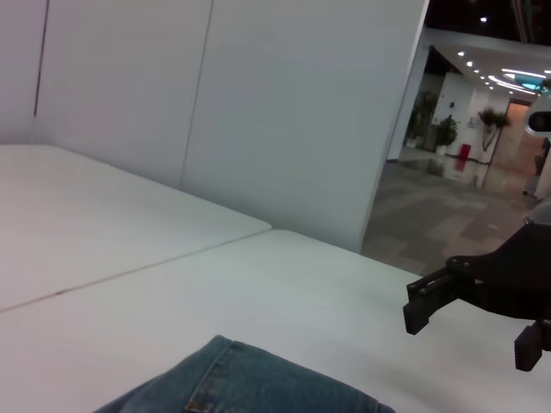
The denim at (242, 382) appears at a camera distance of 36.9 cm.
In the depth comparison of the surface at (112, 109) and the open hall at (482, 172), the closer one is the surface at (112, 109).
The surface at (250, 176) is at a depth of 102.4 cm.
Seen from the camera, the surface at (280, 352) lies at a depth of 49.4 cm.
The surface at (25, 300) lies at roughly 48.5 cm from the camera.
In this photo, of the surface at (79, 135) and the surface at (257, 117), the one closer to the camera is the surface at (257, 117).
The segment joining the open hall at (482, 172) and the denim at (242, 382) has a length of 507.4 cm.
